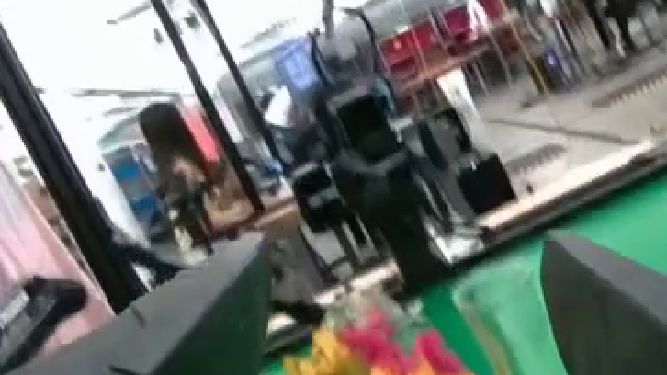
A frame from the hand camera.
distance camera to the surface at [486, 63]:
4.57 m
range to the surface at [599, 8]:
4.43 m
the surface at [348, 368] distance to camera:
0.52 m
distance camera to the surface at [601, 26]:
4.47 m
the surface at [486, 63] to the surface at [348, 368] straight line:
4.36 m
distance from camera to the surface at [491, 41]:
4.53 m
